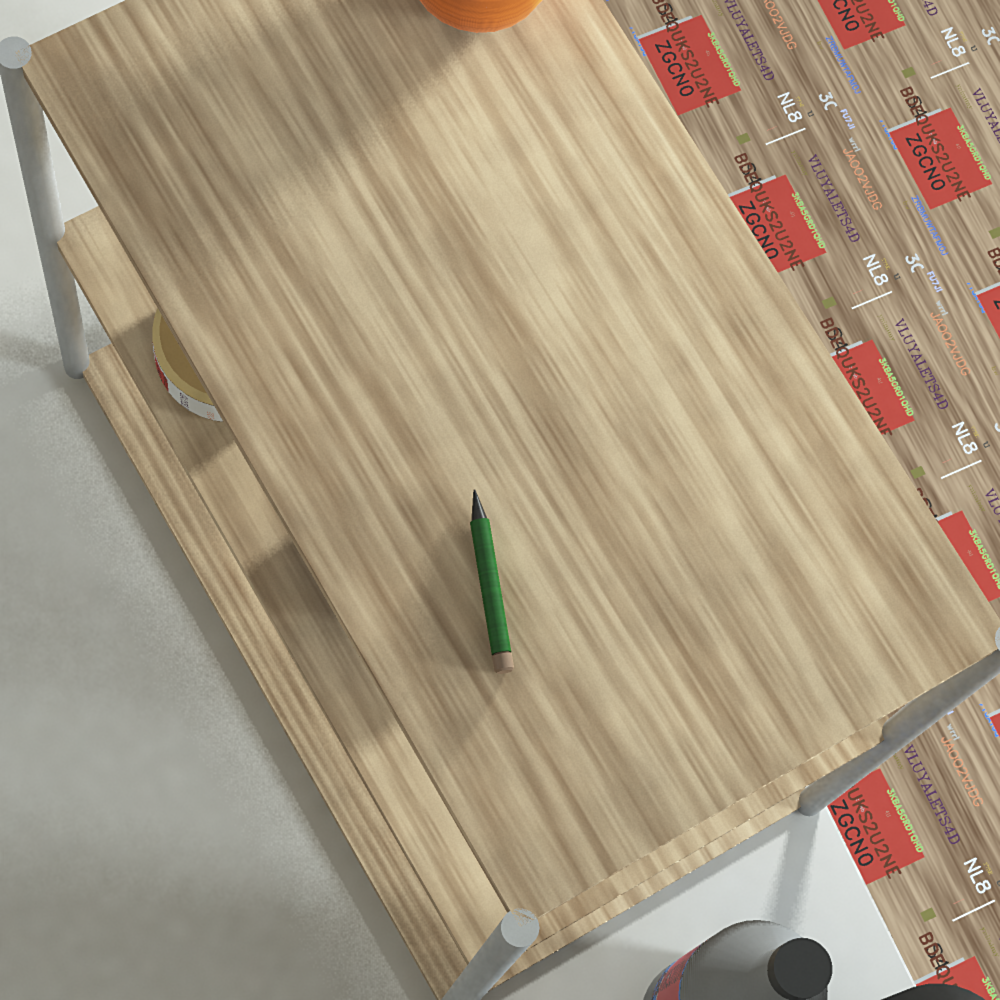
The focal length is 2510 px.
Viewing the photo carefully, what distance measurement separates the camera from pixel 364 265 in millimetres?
1185

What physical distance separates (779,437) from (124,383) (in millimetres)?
577

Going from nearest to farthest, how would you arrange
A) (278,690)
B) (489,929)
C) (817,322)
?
(489,929) → (278,690) → (817,322)

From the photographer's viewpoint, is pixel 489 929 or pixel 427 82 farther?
pixel 489 929

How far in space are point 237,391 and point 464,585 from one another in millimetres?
139

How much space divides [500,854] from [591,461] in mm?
189

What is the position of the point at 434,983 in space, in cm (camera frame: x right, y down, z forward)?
(-4.0, 29.5, 152.7)

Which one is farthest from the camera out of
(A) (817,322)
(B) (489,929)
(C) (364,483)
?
(A) (817,322)

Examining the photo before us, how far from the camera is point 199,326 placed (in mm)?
1169

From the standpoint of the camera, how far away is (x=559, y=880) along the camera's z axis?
111.1cm

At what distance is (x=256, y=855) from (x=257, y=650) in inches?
5.03

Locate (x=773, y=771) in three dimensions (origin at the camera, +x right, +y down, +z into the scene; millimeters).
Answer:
(124, 123, 1134)

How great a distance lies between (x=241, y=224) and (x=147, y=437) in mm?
445

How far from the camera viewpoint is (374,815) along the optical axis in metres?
1.553

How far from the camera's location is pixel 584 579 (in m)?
1.151

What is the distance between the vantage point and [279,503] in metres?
1.148

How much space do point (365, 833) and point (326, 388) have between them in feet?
1.515

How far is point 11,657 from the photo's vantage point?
157.1 cm

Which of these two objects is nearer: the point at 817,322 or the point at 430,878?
the point at 430,878

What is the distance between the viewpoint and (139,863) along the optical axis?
1.542 m

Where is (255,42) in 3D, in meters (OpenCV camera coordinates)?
(-0.118, -0.221, 1.213)

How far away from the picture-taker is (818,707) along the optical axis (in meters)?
1.144
